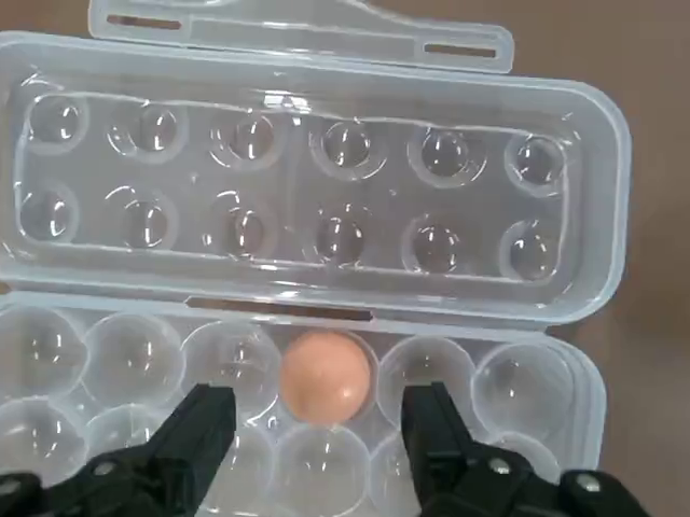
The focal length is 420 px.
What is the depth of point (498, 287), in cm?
20.1
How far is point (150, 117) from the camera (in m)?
0.198
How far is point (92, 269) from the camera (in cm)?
19.5
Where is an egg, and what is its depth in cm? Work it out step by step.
Pixel: (325, 371)
Edges: (325, 332), (325, 424)
Apparent size = 424 - 332 = 92 px
Actual size ≈ 4.1 cm
Depth = focal length * actual size / apparent size = 420 * 4.1 / 92 = 18.7 cm
